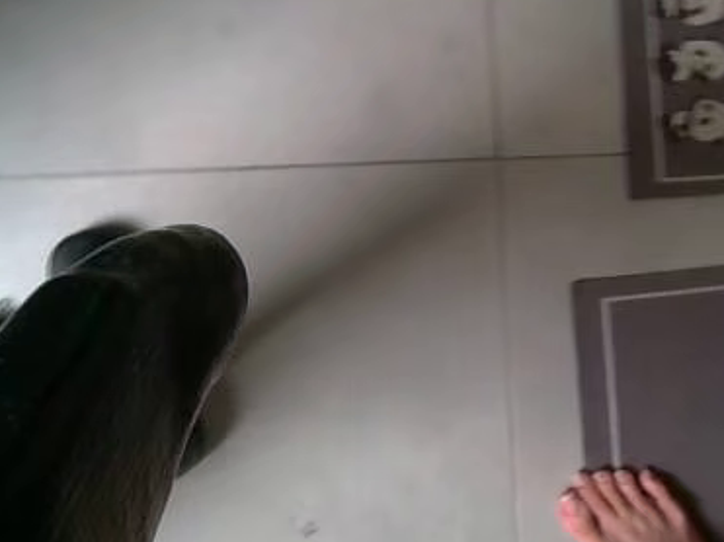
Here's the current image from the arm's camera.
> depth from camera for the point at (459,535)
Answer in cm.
66.5 cm
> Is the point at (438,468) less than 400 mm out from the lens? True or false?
false
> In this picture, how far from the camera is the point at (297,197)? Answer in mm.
617 mm
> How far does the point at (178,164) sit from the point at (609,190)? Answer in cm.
34.6 cm
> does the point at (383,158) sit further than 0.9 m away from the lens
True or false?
false
